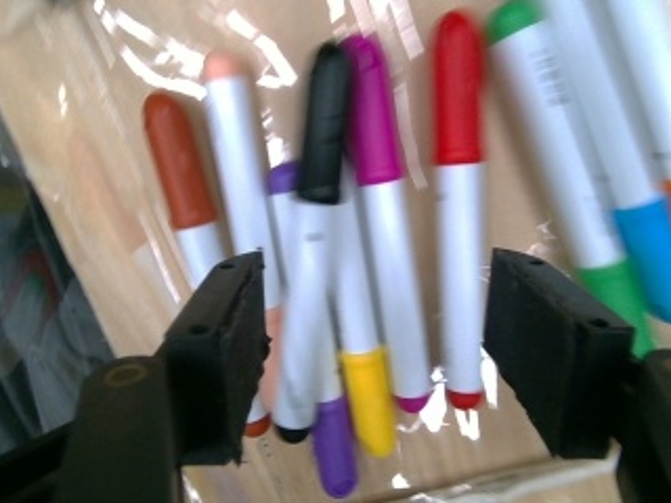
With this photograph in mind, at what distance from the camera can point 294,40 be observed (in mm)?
155

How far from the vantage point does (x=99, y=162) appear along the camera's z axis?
17.3 cm

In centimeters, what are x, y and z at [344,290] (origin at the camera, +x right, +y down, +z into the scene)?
(0.3, 1.4, 16.1)

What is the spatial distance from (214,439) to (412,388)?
0.357 ft

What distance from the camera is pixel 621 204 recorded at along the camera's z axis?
0.14 meters

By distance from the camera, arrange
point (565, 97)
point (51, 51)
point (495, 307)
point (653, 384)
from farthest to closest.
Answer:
point (51, 51), point (565, 97), point (495, 307), point (653, 384)

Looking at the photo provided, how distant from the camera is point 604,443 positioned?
2.86 inches

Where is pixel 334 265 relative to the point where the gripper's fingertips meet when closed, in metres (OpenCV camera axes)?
(-0.010, -0.002, 0.048)

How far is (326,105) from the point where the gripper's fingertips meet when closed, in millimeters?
59

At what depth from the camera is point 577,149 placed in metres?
0.14

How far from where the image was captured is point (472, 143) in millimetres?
146

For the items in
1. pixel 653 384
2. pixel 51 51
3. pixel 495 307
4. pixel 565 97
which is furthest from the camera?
pixel 51 51

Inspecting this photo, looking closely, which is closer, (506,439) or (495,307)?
(495,307)

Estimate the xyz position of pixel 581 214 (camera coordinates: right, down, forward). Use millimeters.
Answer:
(80, -12, 147)

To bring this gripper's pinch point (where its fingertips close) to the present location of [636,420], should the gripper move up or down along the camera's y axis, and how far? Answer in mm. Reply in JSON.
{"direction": "down", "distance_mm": 18}

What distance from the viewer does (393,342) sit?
0.17m

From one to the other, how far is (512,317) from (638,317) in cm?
9.5

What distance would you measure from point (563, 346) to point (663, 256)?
10.2cm

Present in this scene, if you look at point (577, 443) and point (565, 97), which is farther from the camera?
point (565, 97)

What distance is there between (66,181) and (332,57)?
4.51 inches

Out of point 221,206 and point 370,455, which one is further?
point 370,455

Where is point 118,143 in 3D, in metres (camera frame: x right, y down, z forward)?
(-0.081, -0.040, 0.170)

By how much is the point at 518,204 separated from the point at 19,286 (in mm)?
211

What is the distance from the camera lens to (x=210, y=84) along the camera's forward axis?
0.497 feet

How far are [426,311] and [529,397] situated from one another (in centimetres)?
9.4

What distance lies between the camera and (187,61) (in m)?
0.16

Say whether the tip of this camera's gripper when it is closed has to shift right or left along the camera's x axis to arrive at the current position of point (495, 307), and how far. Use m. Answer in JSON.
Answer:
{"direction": "right", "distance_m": 0.024}
